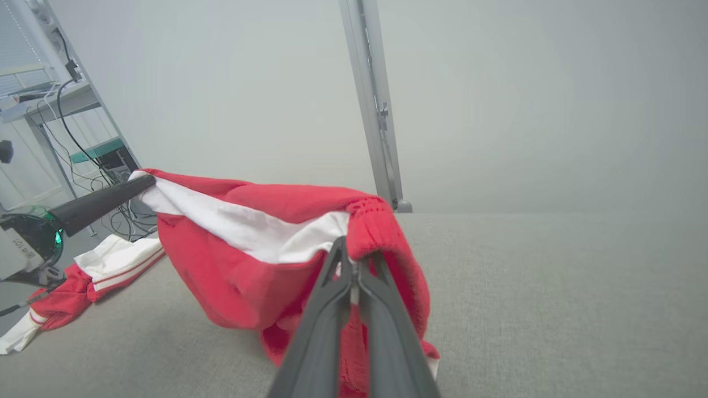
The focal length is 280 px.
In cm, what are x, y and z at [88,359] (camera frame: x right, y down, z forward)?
(-33.3, 20.0, 32.0)

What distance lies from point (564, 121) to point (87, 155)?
199.6cm

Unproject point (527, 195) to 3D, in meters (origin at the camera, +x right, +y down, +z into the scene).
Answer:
(0.404, -0.007, 0.654)

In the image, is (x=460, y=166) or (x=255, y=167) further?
(x=255, y=167)

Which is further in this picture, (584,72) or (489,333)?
(584,72)

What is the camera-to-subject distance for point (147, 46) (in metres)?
0.816

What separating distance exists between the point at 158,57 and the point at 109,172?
1242mm

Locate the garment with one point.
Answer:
[245, 242]

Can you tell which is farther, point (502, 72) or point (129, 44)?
point (129, 44)

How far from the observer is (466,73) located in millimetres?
583

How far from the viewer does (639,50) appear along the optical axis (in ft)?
1.518

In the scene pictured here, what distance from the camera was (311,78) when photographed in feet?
2.292

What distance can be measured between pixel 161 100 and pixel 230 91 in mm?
291

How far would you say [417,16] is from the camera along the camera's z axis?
56.8 cm

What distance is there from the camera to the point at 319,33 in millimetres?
641

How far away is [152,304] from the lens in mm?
383

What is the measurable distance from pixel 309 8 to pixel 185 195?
56.0cm

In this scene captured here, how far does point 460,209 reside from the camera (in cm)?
73.0
